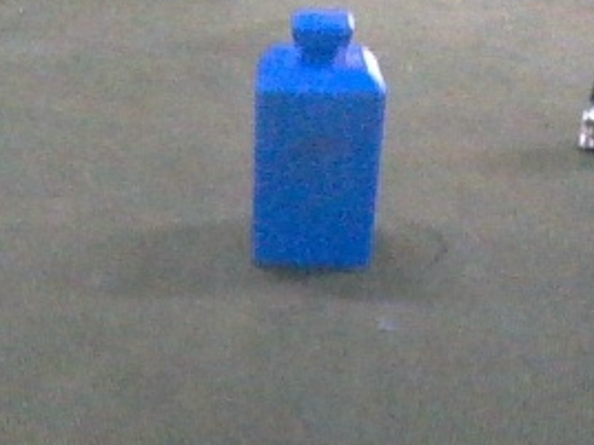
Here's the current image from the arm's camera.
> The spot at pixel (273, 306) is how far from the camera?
about 32.5cm
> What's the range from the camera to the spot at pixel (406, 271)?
about 35.3cm
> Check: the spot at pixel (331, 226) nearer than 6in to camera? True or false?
false
